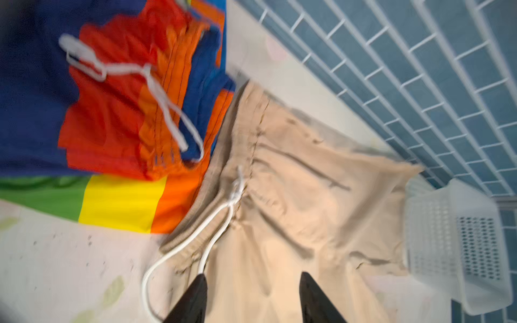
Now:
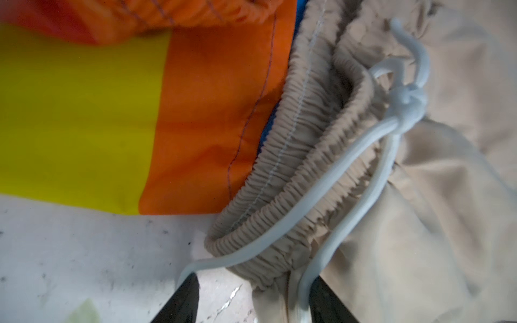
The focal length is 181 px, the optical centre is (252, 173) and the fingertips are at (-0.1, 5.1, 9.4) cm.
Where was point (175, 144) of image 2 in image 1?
[165, 203]
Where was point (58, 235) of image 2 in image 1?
[114, 243]
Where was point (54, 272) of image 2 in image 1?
[108, 261]
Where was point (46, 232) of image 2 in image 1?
[109, 241]
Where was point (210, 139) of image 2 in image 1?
[179, 202]
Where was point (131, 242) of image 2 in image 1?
[142, 246]
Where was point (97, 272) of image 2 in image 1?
[127, 260]
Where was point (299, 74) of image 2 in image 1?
[205, 186]
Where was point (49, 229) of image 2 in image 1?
[110, 240]
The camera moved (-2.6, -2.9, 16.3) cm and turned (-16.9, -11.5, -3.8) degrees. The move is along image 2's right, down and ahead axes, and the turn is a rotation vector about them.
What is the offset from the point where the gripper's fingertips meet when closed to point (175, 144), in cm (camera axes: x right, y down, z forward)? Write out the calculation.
In image 1: (165, 203)
Lens distortion: small
Without the rotation = (165, 203) rotated by (16.9, 11.5, 3.8) degrees = (207, 145)
Disparity in x = 207 − 175 = 32 px
Pixels from centre = 207 − 252 = -45 px
Depth = (focal length × move right − pixels from centre × move ahead) / disparity = (181 × (-2.6) − (-45) × 16.3) / 32 = (-470.6 − (-733.5)) / 32 = 262.9 / 32 = 8.2 cm
Right of the camera = (x − centre x) × depth / focal length = (175 − 252) × 8.2 / 181 = -3.5 cm
Down from the camera = (y − centre y) × depth / focal length = (144 − 173) × 8.2 / 181 = -1.3 cm
From the fingertips = (right, down, depth) − fingertips = (-3.5, -1.3, 8.2) − (-0.1, 5.1, 9.4) = (-3.4, -6.4, -1.2) cm
Would closing now pinch that exact spot? no
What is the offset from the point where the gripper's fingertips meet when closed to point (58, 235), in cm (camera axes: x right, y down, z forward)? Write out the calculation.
In image 1: (114, 243)
Lens distortion: small
Without the rotation = (114, 243) rotated by (16.9, 11.5, 3.8) degrees = (168, 175)
Disparity in x = 168 − 58 = 110 px
Pixels from centre = 168 − 252 = -84 px
Depth = (focal length × move right − pixels from centre × move ahead) / disparity = (181 × (-2.6) − (-84) × 16.3) / 110 = (-470.6 − (-1369.2)) / 110 = 898.6 / 110 = 8.2 cm
Right of the camera ≈ -8.8 cm
Down from the camera ≈ 2.5 cm
From the fingertips = (right, down, depth) − fingertips = (-8.8, 2.5, 8.2) − (-0.1, 5.1, 9.4) = (-8.7, -2.6, -1.2) cm
Would closing now pinch that exact spot? no
